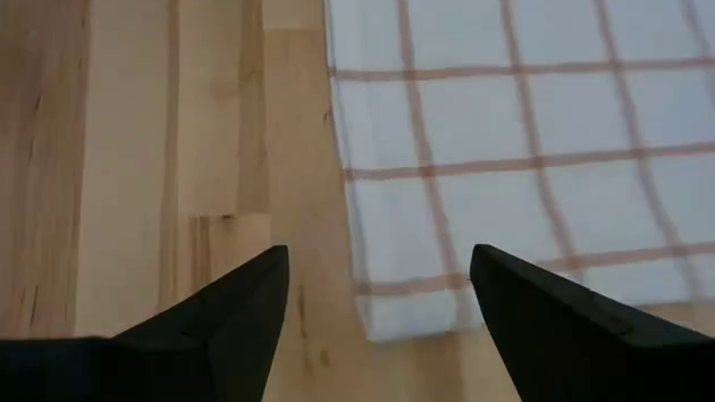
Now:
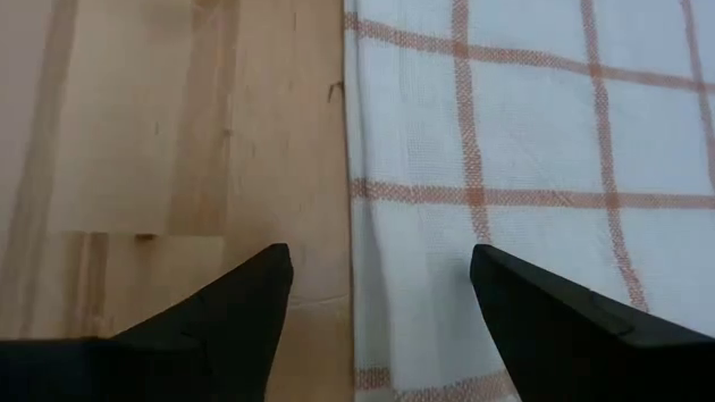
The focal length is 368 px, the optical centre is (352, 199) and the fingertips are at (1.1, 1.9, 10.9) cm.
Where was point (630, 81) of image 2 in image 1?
[550, 73]
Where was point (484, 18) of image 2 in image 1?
[426, 50]
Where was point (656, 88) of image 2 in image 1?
[574, 74]
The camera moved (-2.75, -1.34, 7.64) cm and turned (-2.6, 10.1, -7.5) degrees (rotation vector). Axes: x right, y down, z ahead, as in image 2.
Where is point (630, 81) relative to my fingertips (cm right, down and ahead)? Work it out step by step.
Same point in image 1: (550, 73)
Lens distortion: small
Corrected for the turn = (550, 73) rotated by (2.6, -10.1, 7.5) degrees = (490, 86)
Shift in x = 490 - 630 = -140 px
Pixels from centre = 490 - 352 = 138 px
Depth = (focal length * move right - pixels from centre * move ahead) / shift = (368 * (-2.75) - 138 * 7.64) / (-140) = (-1012 - 1054.32) / (-140) = -2066.32 / (-140) = 14.8 cm
Right of the camera ~ 11.4 cm
Down from the camera ~ -4.8 cm
Offset = (right, down, depth) - fingertips = (11.4, -4.8, 14.8) - (1.1, 1.9, 10.9) = (10.3, -6.7, 3.9) cm
Between the fingers? no
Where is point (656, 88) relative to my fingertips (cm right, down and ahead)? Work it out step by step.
Same point in image 1: (574, 74)
Lens distortion: small
Corrected for the turn = (574, 74) rotated by (2.6, -10.1, 7.5) degrees = (510, 91)
Shift in x = 510 - 656 = -146 px
Pixels from centre = 510 - 352 = 158 px
Depth = (focal length * move right - pixels from centre * move ahead) / shift = (368 * (-2.75) - 158 * 7.64) / (-146) = (-1012 - 1207.12) / (-146) = -2219.12 / (-146) = 15.2 cm
Right of the camera ~ 12.8 cm
Down from the camera ~ -4.7 cm
Offset = (right, down, depth) - fingertips = (12.8, -4.7, 15.2) - (1.1, 1.9, 10.9) = (11.7, -6.6, 4.3) cm
Between the fingers? no
